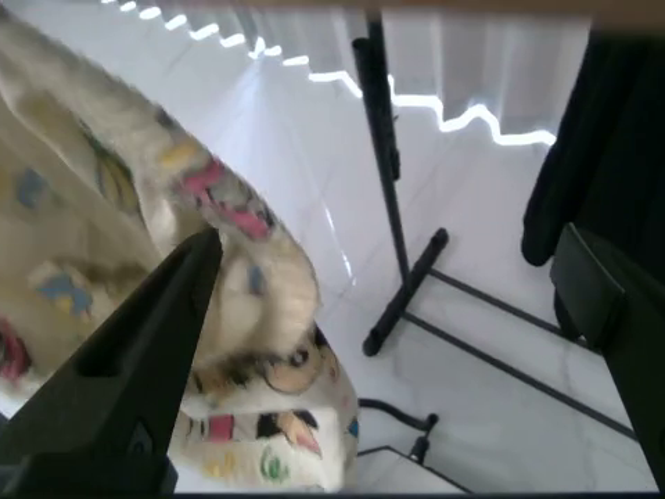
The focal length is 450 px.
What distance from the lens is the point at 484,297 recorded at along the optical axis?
1169mm

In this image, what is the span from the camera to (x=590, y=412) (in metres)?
0.988

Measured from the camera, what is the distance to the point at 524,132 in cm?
134.4

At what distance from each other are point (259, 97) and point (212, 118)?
0.193 m

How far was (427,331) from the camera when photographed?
3.803 feet

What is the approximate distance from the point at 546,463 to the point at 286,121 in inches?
51.43

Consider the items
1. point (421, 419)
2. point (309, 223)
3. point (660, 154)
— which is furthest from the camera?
point (309, 223)

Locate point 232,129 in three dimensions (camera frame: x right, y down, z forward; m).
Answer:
(-0.364, -0.438, 1.650)

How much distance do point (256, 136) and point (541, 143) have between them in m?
0.949

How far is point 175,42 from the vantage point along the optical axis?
6.412ft

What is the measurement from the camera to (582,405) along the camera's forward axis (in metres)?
0.999

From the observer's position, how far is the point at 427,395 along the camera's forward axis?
1080mm

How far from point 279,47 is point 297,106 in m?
0.306

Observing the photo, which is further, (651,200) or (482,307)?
(482,307)

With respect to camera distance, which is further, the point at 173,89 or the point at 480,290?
the point at 173,89

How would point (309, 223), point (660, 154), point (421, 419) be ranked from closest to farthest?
point (660, 154), point (421, 419), point (309, 223)

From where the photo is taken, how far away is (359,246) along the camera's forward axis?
4.352 feet

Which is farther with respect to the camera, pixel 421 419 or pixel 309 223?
pixel 309 223

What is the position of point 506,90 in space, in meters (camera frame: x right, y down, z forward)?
(0.516, -0.470, 1.293)

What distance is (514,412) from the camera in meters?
1.020

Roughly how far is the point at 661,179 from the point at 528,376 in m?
0.749

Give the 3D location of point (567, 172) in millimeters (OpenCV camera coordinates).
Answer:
(329, -108, 605)

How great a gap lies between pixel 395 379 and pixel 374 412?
0.096 meters
